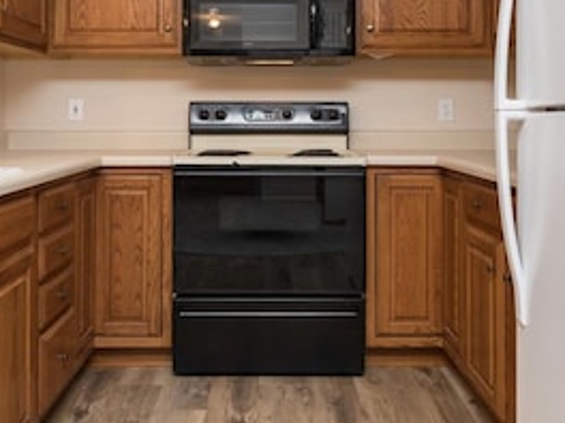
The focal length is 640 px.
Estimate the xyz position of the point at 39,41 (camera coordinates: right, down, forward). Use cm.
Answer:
(-105, -74, 264)

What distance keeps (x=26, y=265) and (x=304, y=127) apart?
1568 millimetres

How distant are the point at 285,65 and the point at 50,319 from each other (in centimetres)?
161

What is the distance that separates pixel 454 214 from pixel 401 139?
724mm

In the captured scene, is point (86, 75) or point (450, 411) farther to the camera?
point (86, 75)

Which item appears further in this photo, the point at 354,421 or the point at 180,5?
the point at 180,5

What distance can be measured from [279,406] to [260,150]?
3.93 feet

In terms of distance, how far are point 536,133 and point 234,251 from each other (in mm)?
1597

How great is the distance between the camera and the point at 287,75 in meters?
3.07

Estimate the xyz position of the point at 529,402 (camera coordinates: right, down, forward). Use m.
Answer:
(0.49, 0.37, 1.36)

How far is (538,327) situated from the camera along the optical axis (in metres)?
1.28

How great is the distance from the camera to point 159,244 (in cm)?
267

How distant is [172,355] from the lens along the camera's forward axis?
2748 millimetres

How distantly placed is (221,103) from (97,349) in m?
1.24

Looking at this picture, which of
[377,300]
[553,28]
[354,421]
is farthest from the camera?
[377,300]

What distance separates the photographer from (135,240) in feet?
8.72

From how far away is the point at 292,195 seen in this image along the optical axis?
259 cm

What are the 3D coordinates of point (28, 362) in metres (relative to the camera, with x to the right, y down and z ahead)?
(-0.75, 0.44, 1.93)

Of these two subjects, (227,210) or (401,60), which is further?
(401,60)

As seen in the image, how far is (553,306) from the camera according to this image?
1.20 meters

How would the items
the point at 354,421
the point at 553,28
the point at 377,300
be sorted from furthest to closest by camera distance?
the point at 377,300 → the point at 354,421 → the point at 553,28

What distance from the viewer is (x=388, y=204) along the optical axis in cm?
268

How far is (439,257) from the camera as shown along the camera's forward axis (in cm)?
270
